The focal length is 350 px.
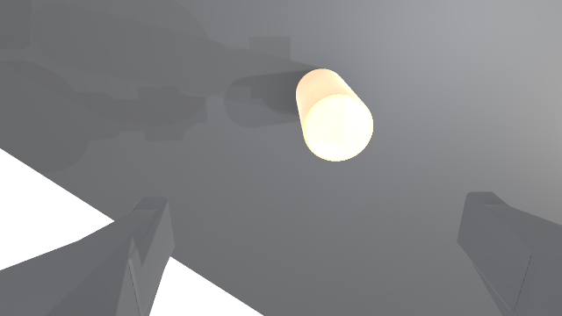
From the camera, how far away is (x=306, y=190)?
29.3 centimetres

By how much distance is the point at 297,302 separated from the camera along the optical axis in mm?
342

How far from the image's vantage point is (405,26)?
24.3cm

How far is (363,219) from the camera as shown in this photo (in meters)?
0.30

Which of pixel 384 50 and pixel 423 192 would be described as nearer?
pixel 384 50

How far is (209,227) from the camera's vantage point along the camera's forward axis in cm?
30.7

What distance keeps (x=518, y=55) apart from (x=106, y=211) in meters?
0.34

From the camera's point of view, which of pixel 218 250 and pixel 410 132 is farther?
pixel 218 250

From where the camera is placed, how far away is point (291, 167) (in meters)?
0.28

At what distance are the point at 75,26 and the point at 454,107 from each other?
27.7cm

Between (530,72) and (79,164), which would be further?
(79,164)

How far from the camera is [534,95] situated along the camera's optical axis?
26.3 cm

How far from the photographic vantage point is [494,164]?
285 millimetres

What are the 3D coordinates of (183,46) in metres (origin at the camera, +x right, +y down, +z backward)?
(-0.069, -0.078, -0.247)

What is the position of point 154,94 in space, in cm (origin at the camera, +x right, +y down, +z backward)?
(-9.4, -4.7, -26.0)

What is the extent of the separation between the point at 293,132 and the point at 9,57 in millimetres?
209

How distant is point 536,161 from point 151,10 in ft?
1.03
